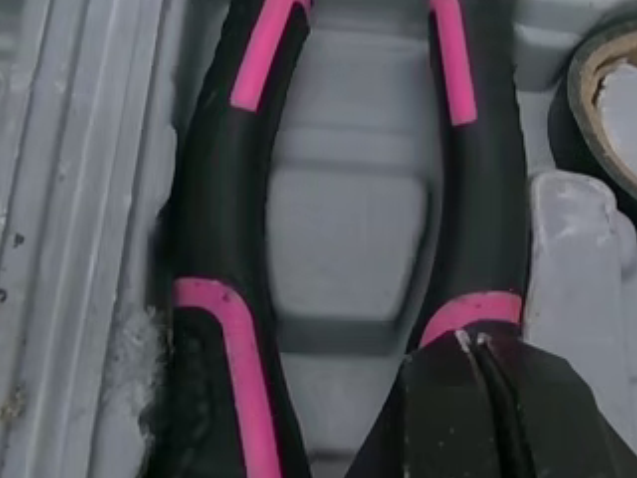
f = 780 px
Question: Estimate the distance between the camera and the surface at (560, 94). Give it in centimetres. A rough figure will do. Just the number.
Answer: 13

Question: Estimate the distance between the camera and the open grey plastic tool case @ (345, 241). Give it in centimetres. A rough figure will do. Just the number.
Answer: 12

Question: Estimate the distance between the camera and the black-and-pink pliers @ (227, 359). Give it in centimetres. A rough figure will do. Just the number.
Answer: 11

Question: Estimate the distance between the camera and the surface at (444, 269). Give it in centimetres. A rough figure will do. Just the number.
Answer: 11

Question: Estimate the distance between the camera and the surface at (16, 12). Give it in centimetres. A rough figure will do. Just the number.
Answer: 14

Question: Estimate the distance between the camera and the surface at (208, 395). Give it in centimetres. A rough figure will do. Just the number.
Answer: 10

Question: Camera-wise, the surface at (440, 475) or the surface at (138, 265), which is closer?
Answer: surface at (440, 475)

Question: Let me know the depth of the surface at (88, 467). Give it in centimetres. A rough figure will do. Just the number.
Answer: 10

